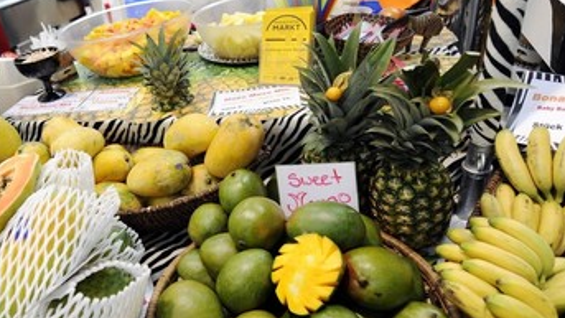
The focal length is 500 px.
Let me check the distance from the white price card located at <564, 106> to the pineapple located at <422, 145>. Answer in centimeters.
Answer: roughly 27.7 centimetres
How much farther from the camera is the white price card located at <564, 106> than the point at <471, 302>, in centimeters?
Answer: roughly 17.9 centimetres
The bunch of banana located at <539, 185> or the white foam fruit net located at <35, 262>: which one is farther away from the camera?
Answer: the bunch of banana
So how far away from us is the pineapple located at <422, 145> in this picture, in centimeters?
Answer: roughly 80.3 centimetres
What's the range from the camera to the point at <406, 183>, in centimeters?
Answer: roughly 81.2 centimetres
how far the white foam fruit net located at <35, 262> from the bunch of banana located at <539, 185>
Answer in centimeters.
Answer: roughly 80.7 centimetres
How far away does the point at <401, 193> sit from the point where this was shot, in centimeters?
Answer: roughly 81.0 centimetres
What is the distance between the camera and the point at <78, 215>, in centimeters?
Answer: roughly 71.9 centimetres
